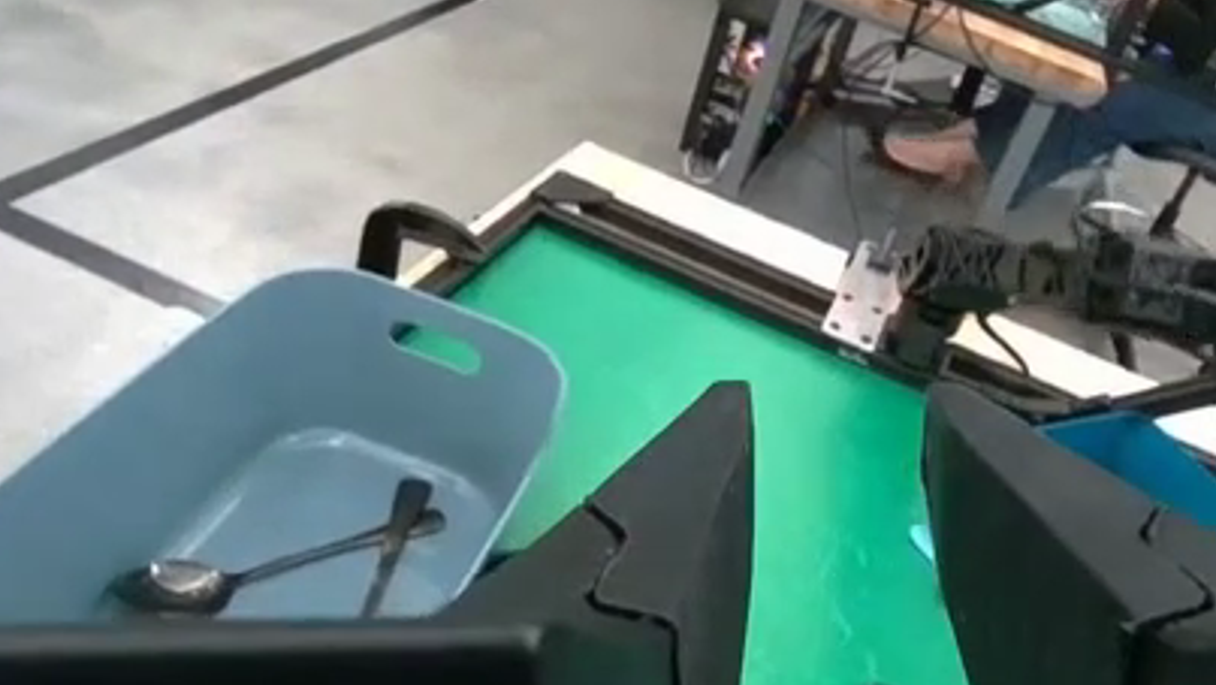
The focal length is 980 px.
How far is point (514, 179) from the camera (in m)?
2.514
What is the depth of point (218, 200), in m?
2.087
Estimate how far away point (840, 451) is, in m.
0.755
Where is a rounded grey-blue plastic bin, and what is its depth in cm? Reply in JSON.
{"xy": [239, 460], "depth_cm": 56.3}
